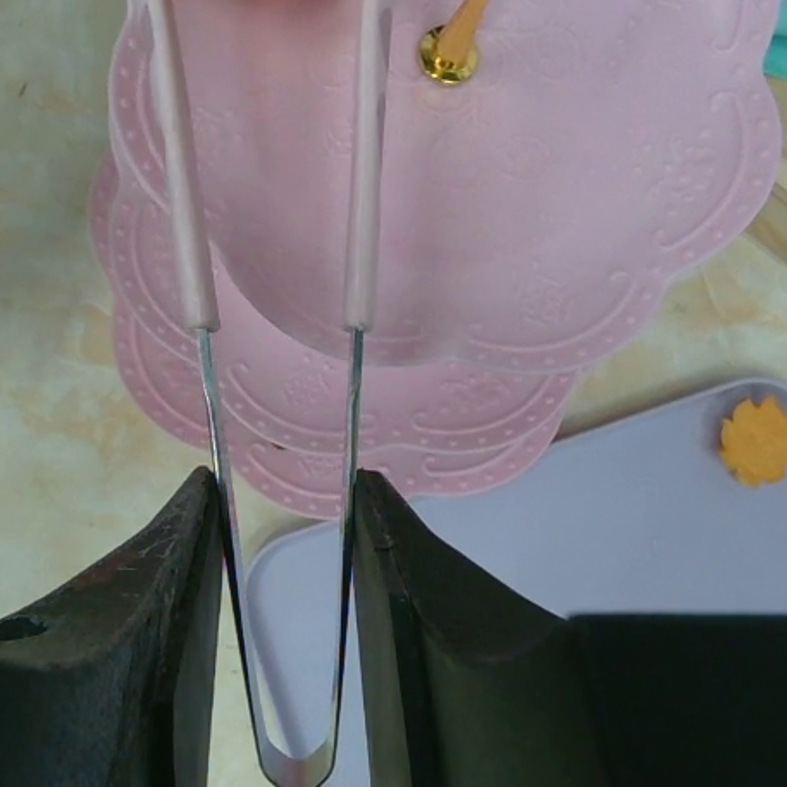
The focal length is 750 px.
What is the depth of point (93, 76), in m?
0.379
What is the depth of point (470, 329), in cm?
16.7
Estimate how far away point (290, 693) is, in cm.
37.4
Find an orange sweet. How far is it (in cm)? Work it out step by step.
Pixel: (758, 433)
Edge pixels: (730, 471), (786, 415)
Span in the image = sqrt((786 - 730)**2 + (471 - 415)**2) = 79 px
Actual span ~ 4.0 cm
Depth = focal length * actual span / span in the image = 750 * 4.0 / 79 = 38.0 cm
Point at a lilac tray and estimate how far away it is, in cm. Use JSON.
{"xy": [627, 529], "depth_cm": 38.3}
